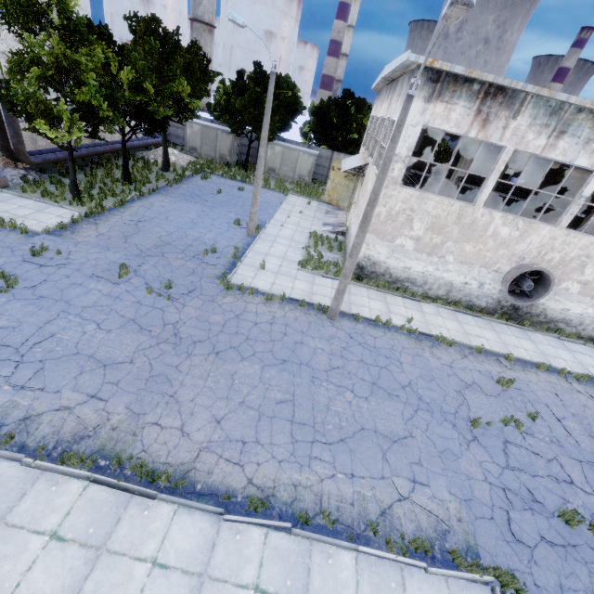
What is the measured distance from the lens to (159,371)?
916 cm

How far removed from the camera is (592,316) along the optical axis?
53.6ft

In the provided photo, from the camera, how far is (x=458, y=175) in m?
16.2

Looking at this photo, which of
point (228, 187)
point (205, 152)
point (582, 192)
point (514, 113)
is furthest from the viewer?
point (205, 152)

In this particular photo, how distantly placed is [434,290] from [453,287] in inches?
38.1

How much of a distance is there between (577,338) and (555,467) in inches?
453

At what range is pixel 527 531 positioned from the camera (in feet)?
24.8

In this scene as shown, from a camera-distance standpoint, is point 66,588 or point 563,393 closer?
point 66,588

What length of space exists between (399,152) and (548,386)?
12107mm

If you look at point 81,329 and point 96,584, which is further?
point 81,329

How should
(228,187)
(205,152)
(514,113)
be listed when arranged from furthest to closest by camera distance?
(205,152) → (228,187) → (514,113)

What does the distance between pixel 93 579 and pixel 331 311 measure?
33.9 feet

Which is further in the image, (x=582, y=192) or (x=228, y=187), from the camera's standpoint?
(x=228, y=187)

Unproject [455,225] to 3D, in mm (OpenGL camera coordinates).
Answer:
(7892, 3587, -14812)

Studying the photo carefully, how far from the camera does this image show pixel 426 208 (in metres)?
14.6

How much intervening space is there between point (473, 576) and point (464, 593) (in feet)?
1.24

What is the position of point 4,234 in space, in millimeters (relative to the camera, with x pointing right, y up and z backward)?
(-13141, 2811, -13328)

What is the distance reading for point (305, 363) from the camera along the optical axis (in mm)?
10797

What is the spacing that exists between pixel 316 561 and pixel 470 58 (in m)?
104

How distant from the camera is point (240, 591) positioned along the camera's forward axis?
5574 mm

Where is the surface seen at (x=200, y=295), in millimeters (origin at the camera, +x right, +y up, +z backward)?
(-4161, 60, -12742)

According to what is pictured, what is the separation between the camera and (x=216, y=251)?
629 inches

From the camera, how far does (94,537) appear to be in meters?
5.75
